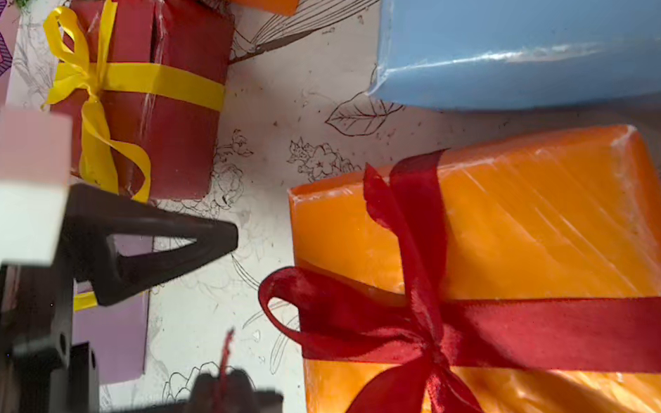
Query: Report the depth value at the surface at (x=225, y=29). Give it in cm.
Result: About 34.2 cm
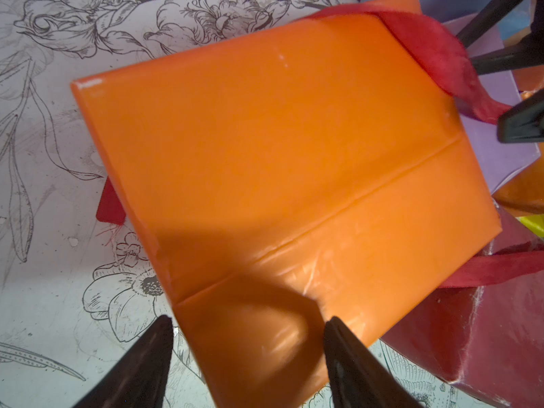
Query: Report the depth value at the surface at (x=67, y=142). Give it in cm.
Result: About 15.3 cm
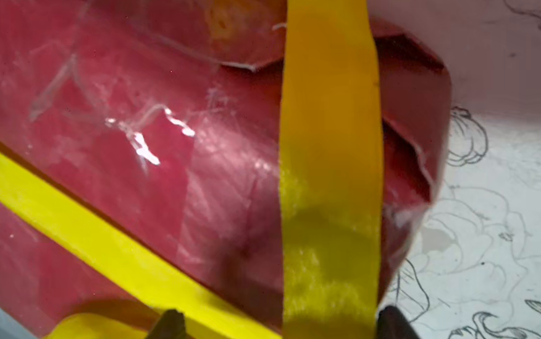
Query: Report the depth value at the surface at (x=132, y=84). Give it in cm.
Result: About 8.8 cm
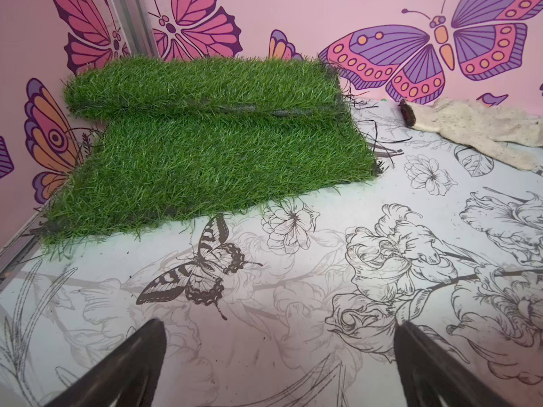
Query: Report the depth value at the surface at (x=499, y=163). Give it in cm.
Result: About 28.1 cm
